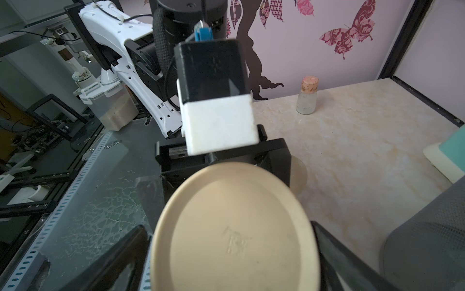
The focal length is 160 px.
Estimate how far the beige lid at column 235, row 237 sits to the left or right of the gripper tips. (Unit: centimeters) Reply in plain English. For the beige lid at column 235, row 237: 0.4 cm right.
